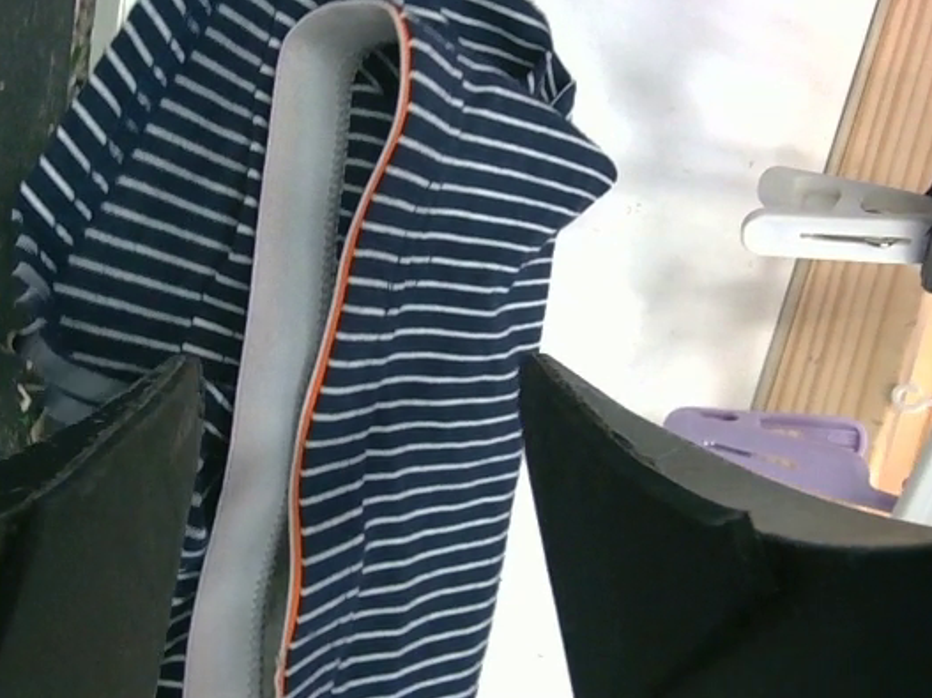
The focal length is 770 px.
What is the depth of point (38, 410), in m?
0.17
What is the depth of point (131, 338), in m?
0.17
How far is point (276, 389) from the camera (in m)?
0.17
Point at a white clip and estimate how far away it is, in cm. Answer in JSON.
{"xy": [830, 218], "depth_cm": 20.4}
